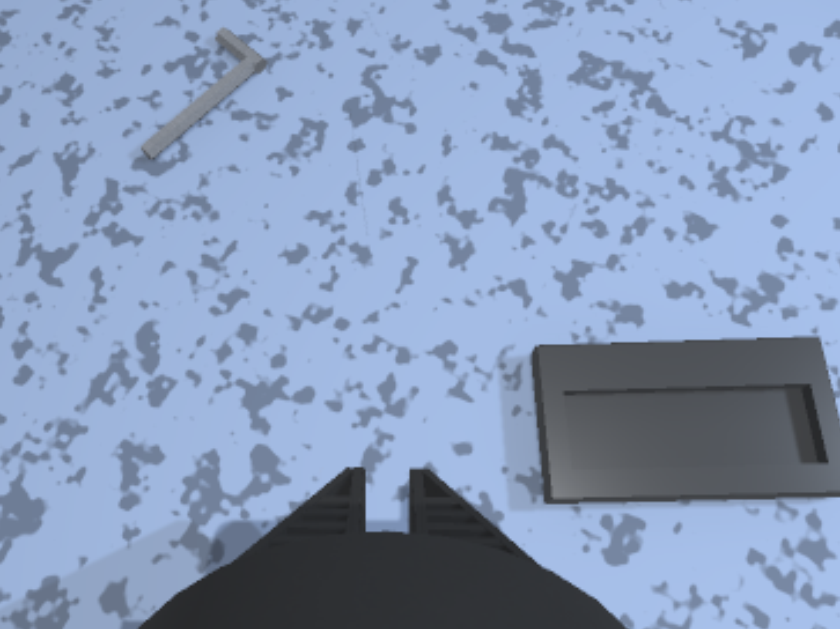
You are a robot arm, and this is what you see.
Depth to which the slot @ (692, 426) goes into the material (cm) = 0.5
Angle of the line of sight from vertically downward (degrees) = 20
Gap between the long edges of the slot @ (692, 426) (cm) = 1.9
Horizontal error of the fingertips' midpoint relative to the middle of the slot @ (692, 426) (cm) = 7.5
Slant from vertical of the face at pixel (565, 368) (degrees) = 90
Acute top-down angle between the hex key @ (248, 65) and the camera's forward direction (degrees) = 43
